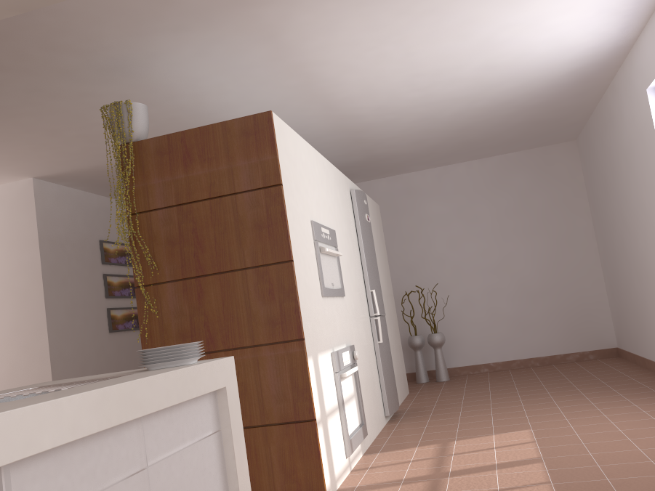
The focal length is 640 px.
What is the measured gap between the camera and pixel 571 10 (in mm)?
3910

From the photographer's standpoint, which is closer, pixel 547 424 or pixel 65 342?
pixel 547 424

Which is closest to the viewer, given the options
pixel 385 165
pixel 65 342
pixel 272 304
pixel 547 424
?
pixel 272 304

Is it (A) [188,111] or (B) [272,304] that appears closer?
(B) [272,304]

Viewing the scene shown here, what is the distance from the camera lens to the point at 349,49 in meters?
3.97

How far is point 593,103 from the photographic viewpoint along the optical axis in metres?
6.06

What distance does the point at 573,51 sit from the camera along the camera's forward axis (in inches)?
181

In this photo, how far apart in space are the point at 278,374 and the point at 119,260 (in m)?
4.13

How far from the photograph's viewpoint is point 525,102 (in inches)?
224

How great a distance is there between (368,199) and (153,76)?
279 centimetres

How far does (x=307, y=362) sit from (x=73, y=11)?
2.04 metres

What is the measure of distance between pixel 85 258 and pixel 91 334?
2.42 feet

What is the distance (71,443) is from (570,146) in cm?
713

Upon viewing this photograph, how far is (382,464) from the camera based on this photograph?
377 centimetres

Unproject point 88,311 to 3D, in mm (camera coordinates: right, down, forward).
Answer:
(-2300, 632, 6159)

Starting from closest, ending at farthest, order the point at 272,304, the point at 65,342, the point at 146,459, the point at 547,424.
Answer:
the point at 146,459, the point at 272,304, the point at 547,424, the point at 65,342

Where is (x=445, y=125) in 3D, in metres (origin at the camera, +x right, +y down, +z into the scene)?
(1.11, -1.12, 6.04)

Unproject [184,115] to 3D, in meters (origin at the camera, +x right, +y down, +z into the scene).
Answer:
(-1.05, -0.95, 4.70)

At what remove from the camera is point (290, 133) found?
12.1 feet

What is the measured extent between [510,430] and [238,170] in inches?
96.0

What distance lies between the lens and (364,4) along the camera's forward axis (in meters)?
3.43

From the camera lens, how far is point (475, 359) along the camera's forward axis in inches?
299

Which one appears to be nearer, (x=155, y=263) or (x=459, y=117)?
(x=155, y=263)
